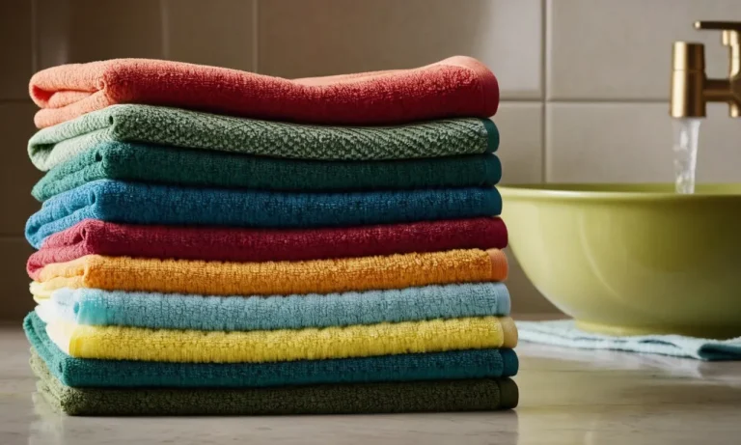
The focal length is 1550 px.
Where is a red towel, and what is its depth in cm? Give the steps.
Pixel: (265, 240)
Endpoints: (30, 260), (505, 236)
Size in the image = √((505 − 30)² + (260 − 236)²) = 476 px
Real size ≈ 26.4 cm
Distance from the camera = focal length × real size ÷ size in the image = 1550 × 26.4 ÷ 476 = 86.0 cm
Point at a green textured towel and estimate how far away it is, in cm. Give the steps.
Pixel: (278, 397)
Endpoints: (46, 397), (517, 397)
Size in the image = 517 − 46 = 471 px
Real size ≈ 26.4 cm
Distance from the camera = focal length × real size ÷ size in the image = 1550 × 26.4 ÷ 471 = 86.9 cm
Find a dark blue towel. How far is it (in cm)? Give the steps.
Pixel: (254, 207)
Endpoints: (30, 218), (501, 203)
Size in the image = √((501 − 30)² + (218 − 203)²) = 471 px
Real size ≈ 26.2 cm
Distance from the camera = focal length × real size ÷ size in the image = 1550 × 26.2 ÷ 471 = 86.2 cm
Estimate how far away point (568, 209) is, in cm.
113.6
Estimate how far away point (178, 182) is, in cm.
84.5
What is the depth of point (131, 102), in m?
0.836
